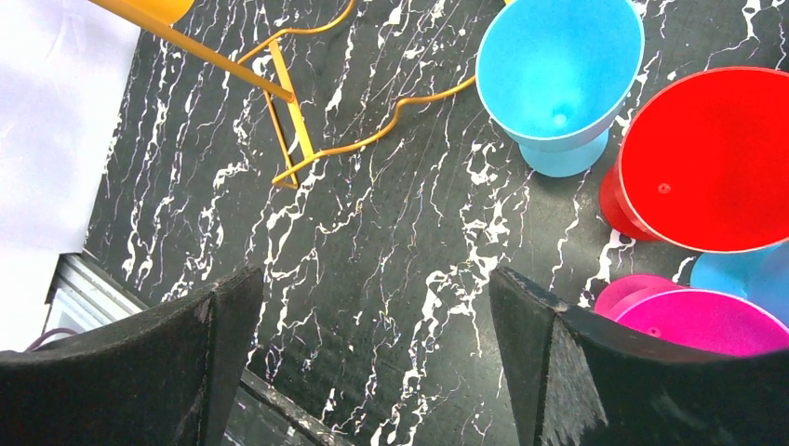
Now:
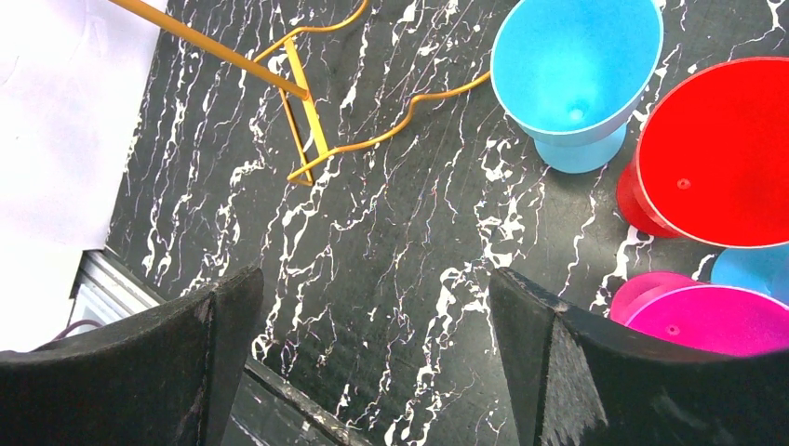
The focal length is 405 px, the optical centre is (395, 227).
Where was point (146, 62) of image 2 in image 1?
[126, 62]
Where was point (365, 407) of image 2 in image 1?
[351, 411]
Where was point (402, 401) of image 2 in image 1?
[388, 405]
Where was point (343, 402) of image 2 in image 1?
[329, 407]
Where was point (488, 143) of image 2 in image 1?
[474, 147]
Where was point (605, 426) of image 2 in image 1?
on the gripper
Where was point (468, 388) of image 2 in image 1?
[454, 391]
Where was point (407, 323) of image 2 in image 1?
[393, 327]
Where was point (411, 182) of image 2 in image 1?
[397, 185]
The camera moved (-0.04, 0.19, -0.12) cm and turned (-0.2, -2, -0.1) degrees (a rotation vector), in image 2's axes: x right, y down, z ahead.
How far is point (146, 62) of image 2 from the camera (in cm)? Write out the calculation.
Same point in image 1: (126, 62)
Lens distortion: small
With the camera's turn undone = (126, 62) rotated by (0.2, 2, 0.1) degrees = (146, 64)
Disparity in y = 64 - 62 = 2 px, too small to triangulate
Depth ≈ 63.2 cm
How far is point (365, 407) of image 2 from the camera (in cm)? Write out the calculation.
Same point in image 1: (351, 411)
Lens distortion: small
With the camera's turn undone = (351, 411) rotated by (0.2, 2, 0.1) degrees = (365, 409)
Disparity in y = 409 - 407 = 2 px, too small to triangulate
Depth ≈ 44.0 cm
